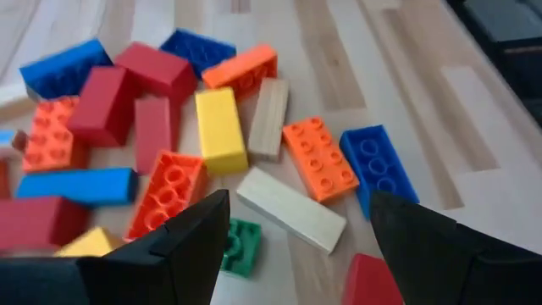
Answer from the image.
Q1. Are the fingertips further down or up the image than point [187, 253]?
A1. up

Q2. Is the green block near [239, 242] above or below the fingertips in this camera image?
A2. below

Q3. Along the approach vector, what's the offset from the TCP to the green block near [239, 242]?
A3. roughly 1.6 inches

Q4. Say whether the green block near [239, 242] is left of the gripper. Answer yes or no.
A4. yes

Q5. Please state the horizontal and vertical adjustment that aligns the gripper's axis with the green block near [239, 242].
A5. 1.2 inches left, then 2.0 inches down

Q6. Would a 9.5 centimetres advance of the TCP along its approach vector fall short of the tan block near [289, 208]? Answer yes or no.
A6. no

